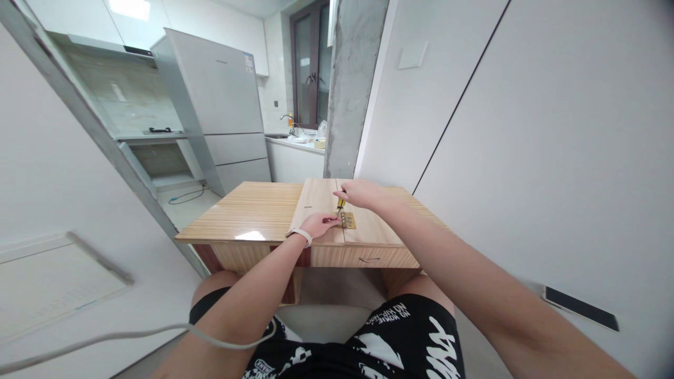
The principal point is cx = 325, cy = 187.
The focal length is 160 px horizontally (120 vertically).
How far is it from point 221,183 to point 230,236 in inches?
56.29

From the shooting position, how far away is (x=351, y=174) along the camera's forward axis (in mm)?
1076

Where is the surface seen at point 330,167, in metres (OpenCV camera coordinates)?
(0.034, -0.187, 1.162)

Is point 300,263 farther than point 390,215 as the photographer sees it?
Yes

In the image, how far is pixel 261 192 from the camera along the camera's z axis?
2.512ft

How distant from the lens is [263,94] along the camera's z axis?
2.400m

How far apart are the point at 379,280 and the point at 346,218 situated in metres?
0.868

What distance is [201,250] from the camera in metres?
0.543

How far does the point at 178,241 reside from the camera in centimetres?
51.2

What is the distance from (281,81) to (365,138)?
186.1 cm

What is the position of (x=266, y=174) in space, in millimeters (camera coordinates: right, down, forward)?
(-706, -198, 1946)

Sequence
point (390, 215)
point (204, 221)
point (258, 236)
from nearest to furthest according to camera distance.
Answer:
point (390, 215)
point (258, 236)
point (204, 221)

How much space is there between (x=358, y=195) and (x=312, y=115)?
2.088 m

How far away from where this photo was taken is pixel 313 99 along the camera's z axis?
75.79 inches

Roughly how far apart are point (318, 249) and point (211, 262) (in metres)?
0.398

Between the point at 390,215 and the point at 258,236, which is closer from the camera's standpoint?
the point at 390,215

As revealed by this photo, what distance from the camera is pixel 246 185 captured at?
83.7 centimetres

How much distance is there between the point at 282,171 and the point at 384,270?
1.622 metres

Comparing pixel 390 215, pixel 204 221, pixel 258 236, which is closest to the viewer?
pixel 390 215

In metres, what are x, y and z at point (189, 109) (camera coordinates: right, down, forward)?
(-1.058, -0.802, 1.272)

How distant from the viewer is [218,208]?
0.644 metres

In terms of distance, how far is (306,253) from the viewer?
527 millimetres
